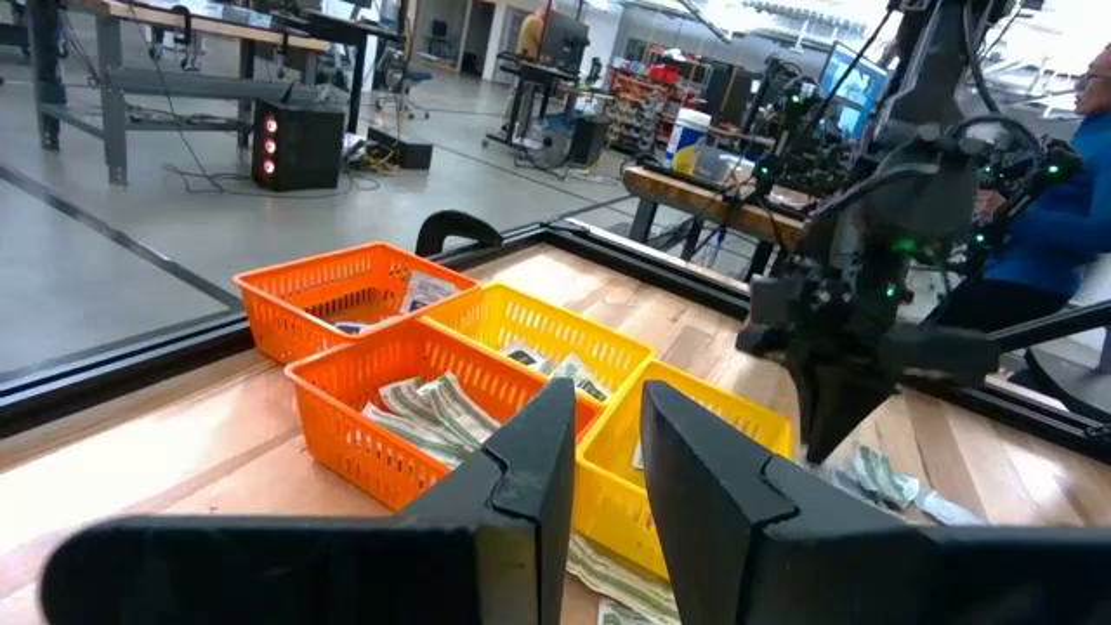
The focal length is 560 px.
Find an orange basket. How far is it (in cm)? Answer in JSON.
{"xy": [344, 285], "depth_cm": 48.0}
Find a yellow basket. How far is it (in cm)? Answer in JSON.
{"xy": [611, 495], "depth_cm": 29.8}
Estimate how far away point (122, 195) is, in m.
2.350
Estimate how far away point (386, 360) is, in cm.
37.9
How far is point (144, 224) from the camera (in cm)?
214.6
